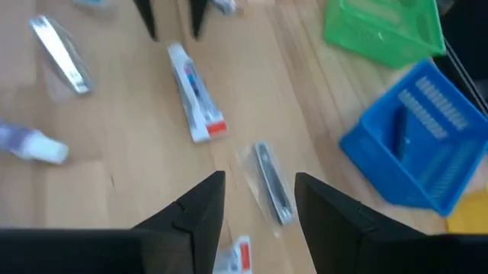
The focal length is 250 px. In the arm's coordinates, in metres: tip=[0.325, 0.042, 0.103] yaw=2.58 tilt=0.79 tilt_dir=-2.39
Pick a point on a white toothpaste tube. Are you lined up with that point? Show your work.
White toothpaste tube: pixel (207, 125)
Spot straight below the gripper: (221, 210)
Error right in the picture ≈ -0.017 m
Error up in the picture ≈ 0.076 m
Picture right, in the arm's axes = (cos(yaw), sin(yaw)) = (cos(2.58), sin(2.58)) = (-0.846, 0.533)
Picture up, in the arm's axes = (-sin(yaw), cos(yaw)) = (-0.533, -0.846)
Move = error right × picture right + error up × picture up = -0.017 × (-0.846, 0.533) + 0.076 × (-0.533, -0.846) = (-0.026, -0.073) m
Goal = tip + move = (0.325, 0.042) + (-0.026, -0.073) = (0.299, -0.031) m
Length of the move = √((-0.026)² + (-0.073)²) = 0.077 m
Lined up (within 0.02 m)? 0.077 ≥ 0.02, so no
